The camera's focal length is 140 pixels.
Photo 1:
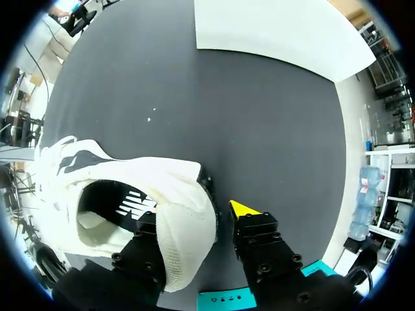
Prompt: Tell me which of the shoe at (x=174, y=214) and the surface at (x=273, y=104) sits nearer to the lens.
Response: the shoe at (x=174, y=214)

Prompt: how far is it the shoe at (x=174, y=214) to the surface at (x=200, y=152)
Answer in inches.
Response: 3.9 inches

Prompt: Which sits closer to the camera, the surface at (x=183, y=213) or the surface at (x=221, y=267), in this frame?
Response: the surface at (x=183, y=213)

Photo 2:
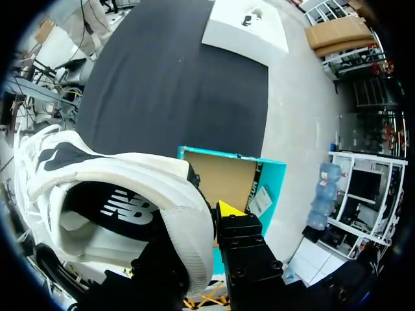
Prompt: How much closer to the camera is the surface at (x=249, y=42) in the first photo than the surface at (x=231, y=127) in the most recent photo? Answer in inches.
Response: 12.4 inches

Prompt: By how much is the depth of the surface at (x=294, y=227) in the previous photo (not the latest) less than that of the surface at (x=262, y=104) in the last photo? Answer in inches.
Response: 12.7 inches

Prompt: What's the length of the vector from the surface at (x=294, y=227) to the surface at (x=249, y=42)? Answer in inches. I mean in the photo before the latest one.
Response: 11.2 inches

